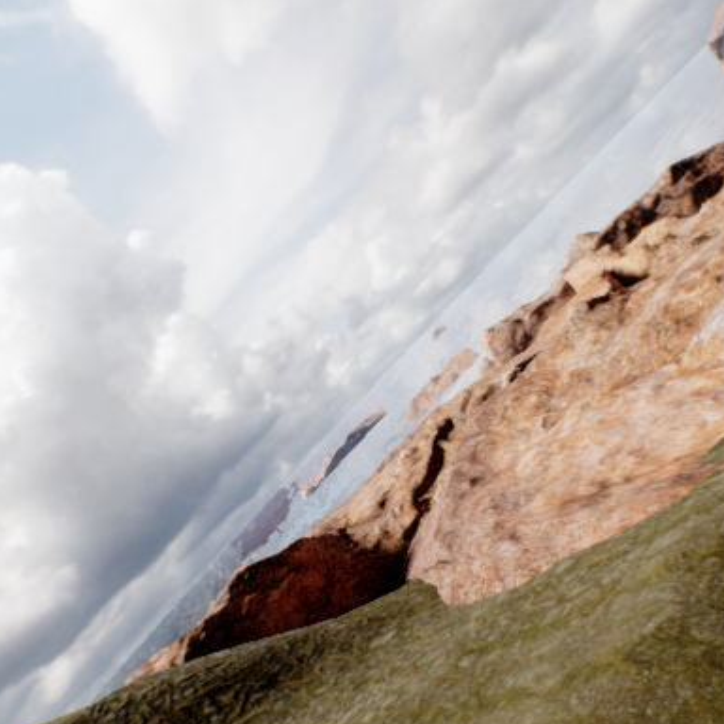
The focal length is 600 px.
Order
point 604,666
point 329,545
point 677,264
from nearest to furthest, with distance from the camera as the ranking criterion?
point 604,666 < point 677,264 < point 329,545

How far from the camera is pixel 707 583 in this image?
11.6m

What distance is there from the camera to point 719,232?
41450mm

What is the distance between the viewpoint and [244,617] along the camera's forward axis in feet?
130

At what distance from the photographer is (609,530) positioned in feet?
64.1

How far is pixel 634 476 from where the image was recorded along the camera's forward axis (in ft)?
77.0

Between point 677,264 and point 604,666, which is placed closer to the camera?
point 604,666

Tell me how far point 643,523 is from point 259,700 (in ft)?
56.1

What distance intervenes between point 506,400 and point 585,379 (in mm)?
8652

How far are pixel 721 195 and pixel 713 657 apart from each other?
2002 inches

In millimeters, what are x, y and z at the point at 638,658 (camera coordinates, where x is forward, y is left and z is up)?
(10316, -4999, -5400)

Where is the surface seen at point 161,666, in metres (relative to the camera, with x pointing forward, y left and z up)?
(38.09, 13.58, -20.71)

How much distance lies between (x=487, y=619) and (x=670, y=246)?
47047 millimetres

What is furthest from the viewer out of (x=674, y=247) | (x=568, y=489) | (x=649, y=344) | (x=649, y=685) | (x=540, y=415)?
(x=674, y=247)

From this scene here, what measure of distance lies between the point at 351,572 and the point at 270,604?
7543mm

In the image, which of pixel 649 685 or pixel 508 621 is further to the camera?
pixel 508 621

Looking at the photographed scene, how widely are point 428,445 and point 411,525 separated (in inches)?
502

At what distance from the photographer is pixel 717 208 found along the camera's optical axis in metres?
50.4

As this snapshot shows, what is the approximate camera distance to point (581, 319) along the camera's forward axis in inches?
1922

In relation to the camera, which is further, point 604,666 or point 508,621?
point 508,621

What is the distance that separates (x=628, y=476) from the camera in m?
23.8

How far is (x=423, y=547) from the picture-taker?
1692 inches

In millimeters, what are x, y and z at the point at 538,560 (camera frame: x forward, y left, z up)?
(21720, -6574, -7508)
